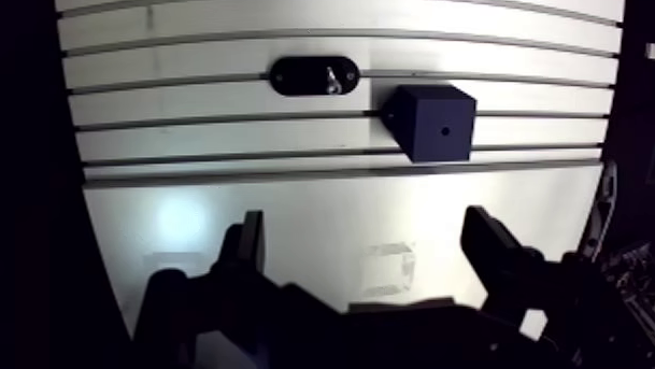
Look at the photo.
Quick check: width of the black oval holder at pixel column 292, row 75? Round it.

4 cm

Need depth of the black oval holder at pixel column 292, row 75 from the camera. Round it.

46 cm

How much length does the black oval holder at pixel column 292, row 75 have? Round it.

11 cm

